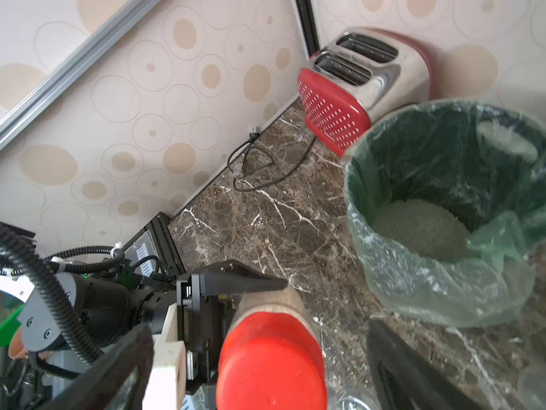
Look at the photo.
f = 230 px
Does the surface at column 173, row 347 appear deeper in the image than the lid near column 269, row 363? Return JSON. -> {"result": true}
